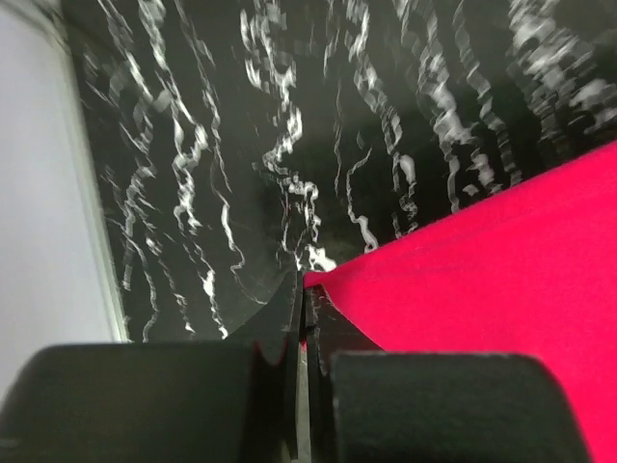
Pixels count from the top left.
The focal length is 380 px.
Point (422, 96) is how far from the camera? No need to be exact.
15 inches
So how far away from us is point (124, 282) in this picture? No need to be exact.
17 inches
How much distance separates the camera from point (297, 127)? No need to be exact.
16 inches
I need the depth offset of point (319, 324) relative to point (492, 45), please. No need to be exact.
-11 inches
